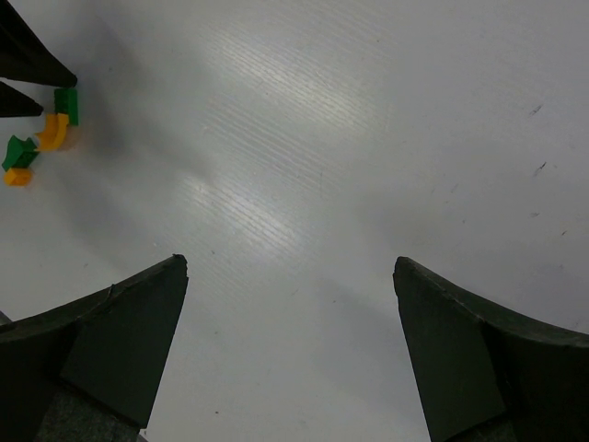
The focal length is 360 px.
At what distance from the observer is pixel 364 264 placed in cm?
26.2

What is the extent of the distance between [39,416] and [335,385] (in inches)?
9.37

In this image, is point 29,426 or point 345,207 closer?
point 29,426

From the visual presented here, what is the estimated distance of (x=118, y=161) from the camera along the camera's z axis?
31.8cm

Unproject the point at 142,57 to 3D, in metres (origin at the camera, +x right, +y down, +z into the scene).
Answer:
(-0.135, -0.136, 0.302)

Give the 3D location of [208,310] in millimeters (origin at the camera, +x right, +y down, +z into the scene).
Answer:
(-79, 77, 304)

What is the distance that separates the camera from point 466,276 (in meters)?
0.243

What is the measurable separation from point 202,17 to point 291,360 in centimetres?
28.0

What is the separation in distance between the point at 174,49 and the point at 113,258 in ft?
0.624

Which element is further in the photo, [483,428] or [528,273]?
[528,273]

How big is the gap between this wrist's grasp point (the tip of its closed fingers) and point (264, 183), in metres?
0.140

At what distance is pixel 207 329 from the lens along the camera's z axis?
30.6 cm

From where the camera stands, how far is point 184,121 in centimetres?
29.5

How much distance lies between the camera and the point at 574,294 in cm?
22.5

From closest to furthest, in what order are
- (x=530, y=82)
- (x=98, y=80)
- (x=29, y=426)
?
(x=29, y=426) < (x=530, y=82) < (x=98, y=80)

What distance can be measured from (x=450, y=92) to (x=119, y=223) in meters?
0.289

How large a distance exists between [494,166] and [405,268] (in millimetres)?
141

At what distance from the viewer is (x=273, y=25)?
0.876 feet

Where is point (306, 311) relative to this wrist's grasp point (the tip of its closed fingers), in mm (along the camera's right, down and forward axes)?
(9, 52, 129)

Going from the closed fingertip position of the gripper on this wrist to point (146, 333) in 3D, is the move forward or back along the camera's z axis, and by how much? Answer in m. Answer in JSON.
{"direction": "back", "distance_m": 0.037}

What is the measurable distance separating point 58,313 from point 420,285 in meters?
0.102

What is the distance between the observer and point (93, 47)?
316 mm

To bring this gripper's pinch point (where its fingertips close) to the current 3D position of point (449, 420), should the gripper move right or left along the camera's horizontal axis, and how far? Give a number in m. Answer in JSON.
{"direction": "right", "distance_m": 0.044}

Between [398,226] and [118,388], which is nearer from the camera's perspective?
[118,388]

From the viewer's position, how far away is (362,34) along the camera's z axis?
250mm

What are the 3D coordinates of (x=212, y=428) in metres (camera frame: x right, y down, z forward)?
(-0.079, 0.182, 0.313)

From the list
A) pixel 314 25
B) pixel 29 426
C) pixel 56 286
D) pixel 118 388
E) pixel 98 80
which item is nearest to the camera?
pixel 29 426
